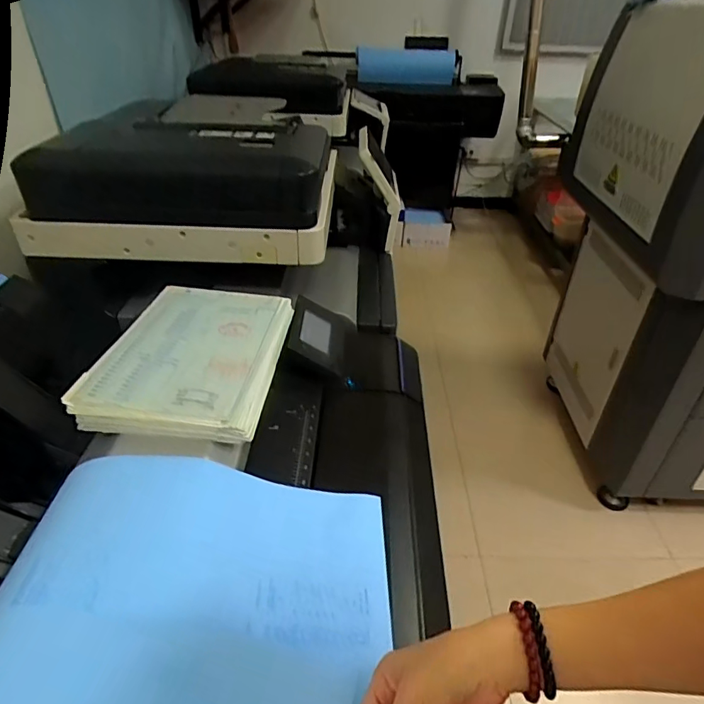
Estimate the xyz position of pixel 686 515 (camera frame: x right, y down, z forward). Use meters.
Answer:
(1.115, 0.545, 1.653)

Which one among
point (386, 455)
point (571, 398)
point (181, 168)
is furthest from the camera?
point (571, 398)

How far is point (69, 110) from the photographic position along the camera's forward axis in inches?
56.04

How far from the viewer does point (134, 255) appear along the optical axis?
3.380ft

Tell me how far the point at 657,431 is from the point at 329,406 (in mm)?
1148

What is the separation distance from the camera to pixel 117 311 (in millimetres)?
1110

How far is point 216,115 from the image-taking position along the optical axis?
1326mm

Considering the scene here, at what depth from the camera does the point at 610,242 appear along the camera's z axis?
1.470 meters

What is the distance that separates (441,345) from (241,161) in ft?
4.544

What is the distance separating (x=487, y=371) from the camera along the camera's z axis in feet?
7.583

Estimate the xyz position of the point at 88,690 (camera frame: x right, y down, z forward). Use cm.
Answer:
(-19.9, 25.5, 38.0)

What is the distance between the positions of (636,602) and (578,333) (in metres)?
1.625

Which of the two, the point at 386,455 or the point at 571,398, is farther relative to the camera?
the point at 571,398

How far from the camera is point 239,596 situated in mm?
494

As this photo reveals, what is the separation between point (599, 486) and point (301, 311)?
138.2 centimetres

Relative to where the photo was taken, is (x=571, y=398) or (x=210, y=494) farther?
(x=571, y=398)

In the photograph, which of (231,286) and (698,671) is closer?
(698,671)

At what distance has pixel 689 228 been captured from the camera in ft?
3.773

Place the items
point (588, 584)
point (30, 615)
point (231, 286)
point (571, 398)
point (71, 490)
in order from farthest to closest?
point (571, 398) > point (588, 584) > point (231, 286) > point (71, 490) > point (30, 615)

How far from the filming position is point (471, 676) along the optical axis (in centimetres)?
35.8

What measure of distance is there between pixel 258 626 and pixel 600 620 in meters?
0.304

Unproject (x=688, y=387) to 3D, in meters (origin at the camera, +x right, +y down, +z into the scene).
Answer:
(0.909, 0.096, 1.333)

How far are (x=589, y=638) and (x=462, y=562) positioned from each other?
4.136ft
